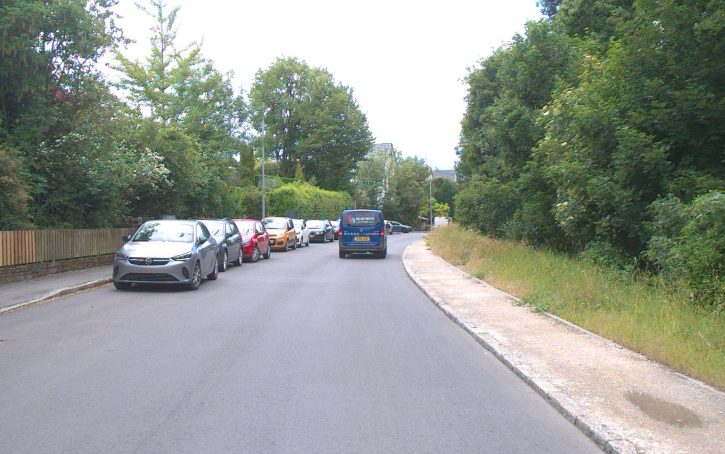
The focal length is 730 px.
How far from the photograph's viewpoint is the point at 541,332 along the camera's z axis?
32.4 ft

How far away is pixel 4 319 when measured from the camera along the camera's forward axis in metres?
11.1

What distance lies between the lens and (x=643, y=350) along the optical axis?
323 inches

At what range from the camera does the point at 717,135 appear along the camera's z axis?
14.6 m

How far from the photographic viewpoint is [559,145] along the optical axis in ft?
62.9

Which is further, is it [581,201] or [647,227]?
[581,201]

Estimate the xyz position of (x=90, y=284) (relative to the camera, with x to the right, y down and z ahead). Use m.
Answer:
(-5.77, 1.16, 15.52)

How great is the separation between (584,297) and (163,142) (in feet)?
67.4

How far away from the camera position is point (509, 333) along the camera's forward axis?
9789 mm

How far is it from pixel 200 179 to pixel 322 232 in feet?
52.6

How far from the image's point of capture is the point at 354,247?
28.2 meters

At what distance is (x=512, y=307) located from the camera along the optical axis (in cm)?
1251

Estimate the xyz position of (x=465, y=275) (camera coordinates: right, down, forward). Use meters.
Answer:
(2.61, 1.17, 18.52)

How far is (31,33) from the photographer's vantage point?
1745 centimetres

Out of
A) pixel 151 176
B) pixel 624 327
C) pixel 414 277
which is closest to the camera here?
pixel 624 327

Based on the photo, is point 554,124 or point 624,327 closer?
point 624,327

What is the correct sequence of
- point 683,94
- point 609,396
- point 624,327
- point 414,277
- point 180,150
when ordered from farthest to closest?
point 180,150, point 414,277, point 683,94, point 624,327, point 609,396

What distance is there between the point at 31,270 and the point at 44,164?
3552mm

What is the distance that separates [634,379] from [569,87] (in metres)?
16.6

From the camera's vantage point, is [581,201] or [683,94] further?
[581,201]

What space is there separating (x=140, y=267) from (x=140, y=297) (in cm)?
86

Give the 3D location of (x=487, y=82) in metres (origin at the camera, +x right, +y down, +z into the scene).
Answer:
(7.15, -7.88, 41.72)

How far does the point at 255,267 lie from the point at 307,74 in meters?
56.0
